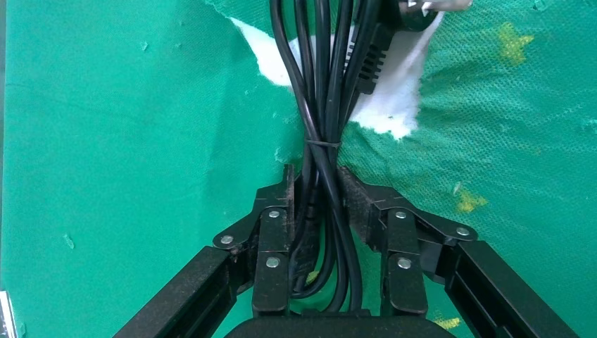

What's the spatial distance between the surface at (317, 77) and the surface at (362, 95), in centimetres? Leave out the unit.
2.6
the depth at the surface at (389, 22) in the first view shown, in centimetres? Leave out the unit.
12.7
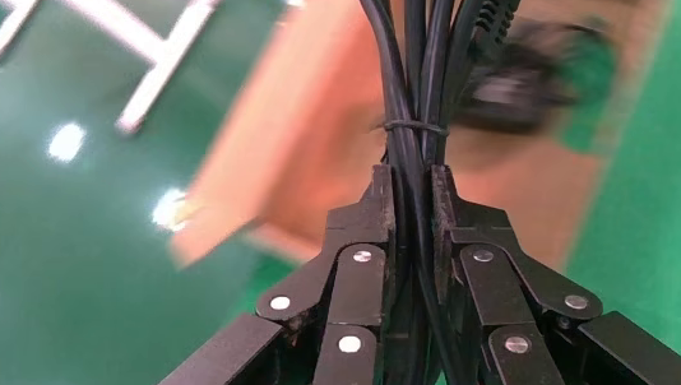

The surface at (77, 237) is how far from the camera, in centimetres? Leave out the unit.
50.0
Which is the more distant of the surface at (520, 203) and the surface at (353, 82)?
surface at (353, 82)
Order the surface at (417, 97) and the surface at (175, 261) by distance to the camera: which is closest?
surface at (417, 97)
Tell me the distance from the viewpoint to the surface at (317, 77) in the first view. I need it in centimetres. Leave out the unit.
13.4
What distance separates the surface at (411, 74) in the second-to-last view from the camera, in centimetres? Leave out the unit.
14.0
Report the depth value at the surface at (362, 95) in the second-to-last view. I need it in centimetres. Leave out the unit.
14.7
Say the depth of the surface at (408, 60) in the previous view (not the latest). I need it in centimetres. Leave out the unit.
13.9
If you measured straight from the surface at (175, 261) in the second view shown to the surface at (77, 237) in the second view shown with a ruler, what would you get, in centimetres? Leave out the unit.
11.8
